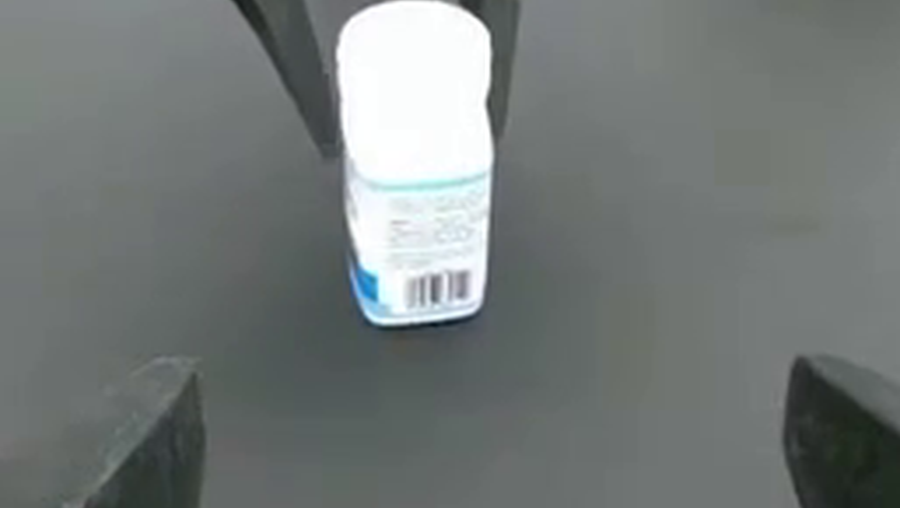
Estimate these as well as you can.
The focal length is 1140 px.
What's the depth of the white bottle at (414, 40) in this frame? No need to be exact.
approximately 29 cm

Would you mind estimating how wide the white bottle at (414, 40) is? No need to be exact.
approximately 4 cm

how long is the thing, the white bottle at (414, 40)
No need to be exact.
approximately 9 cm

